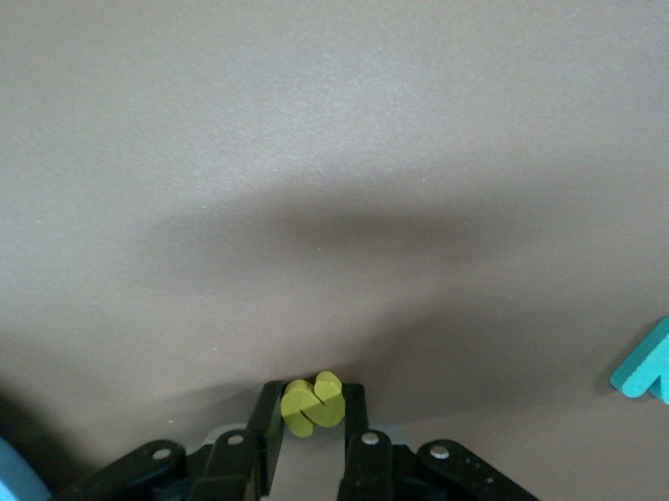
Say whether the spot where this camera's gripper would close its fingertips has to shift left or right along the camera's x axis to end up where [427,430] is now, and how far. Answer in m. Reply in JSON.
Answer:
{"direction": "right", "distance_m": 0.045}

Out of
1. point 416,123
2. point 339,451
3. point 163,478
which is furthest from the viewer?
point 339,451

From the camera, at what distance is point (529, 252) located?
14.4 centimetres

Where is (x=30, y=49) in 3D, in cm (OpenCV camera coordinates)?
(-10.4, -7.0, 13.6)

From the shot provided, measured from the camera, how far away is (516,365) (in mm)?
152

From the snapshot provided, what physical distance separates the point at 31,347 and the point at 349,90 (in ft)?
0.50

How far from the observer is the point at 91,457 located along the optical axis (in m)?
0.16

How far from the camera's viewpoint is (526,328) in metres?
0.15

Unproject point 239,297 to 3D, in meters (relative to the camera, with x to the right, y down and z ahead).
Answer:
(-0.036, 0.016, 0.149)

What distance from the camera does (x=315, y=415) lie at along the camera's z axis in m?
0.15

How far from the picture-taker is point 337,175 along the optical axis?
141 millimetres

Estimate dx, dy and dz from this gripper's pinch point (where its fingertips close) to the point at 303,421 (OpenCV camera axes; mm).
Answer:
(-2, -1, -15)

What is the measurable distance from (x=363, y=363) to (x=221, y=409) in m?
0.06

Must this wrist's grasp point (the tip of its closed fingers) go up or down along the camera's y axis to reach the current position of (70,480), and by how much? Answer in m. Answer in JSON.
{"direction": "down", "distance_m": 0.029}

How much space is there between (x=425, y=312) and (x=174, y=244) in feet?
0.31

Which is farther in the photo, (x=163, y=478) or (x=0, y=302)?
(x=0, y=302)

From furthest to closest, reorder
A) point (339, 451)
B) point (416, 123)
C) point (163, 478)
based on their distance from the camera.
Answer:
point (339, 451)
point (416, 123)
point (163, 478)

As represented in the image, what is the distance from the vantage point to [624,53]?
0.435ft

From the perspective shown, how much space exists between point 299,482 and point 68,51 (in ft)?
0.59

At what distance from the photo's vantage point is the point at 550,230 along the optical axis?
143 mm

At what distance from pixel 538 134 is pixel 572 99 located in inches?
0.60

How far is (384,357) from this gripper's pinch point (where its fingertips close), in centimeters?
3.9

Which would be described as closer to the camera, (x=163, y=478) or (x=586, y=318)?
(x=163, y=478)

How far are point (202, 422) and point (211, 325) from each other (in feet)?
0.13

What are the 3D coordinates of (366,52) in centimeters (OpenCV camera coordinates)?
(1.0, -6.8, 13.4)

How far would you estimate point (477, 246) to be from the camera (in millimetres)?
144

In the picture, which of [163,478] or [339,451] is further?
[339,451]
